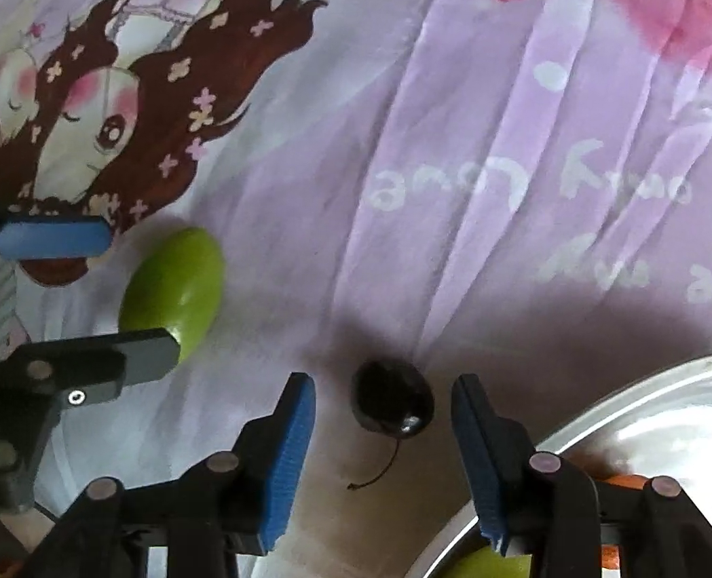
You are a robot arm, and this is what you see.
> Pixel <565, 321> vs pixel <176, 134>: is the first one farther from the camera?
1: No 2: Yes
1
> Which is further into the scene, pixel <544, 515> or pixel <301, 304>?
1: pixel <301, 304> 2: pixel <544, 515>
1
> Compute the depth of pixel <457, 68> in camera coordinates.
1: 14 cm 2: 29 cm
1
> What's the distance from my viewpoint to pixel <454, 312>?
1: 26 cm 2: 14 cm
2
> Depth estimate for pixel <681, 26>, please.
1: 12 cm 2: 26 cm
1
